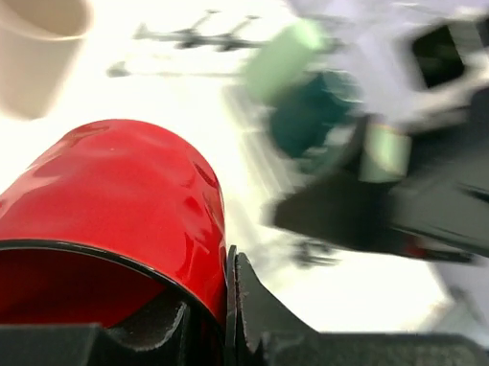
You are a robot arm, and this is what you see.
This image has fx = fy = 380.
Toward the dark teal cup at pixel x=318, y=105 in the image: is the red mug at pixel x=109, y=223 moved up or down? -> up
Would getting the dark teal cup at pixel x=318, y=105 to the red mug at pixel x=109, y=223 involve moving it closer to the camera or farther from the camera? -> closer
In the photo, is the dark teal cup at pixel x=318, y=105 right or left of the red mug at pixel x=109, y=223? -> right
